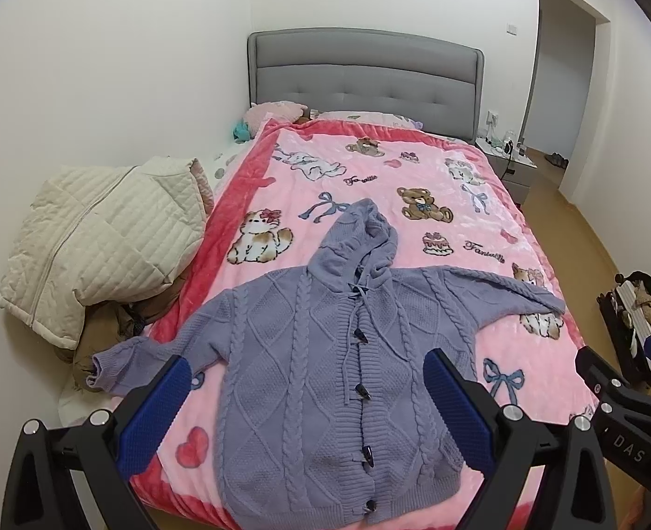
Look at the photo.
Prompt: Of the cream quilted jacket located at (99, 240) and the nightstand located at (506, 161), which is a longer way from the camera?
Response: The nightstand

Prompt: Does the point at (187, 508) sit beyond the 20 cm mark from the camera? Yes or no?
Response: Yes

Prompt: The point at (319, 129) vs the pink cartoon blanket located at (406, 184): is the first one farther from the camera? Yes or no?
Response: Yes

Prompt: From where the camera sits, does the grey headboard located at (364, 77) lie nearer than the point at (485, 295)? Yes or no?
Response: No

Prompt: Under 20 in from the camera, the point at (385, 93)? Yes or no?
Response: No

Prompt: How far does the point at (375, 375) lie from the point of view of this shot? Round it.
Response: 50 cm

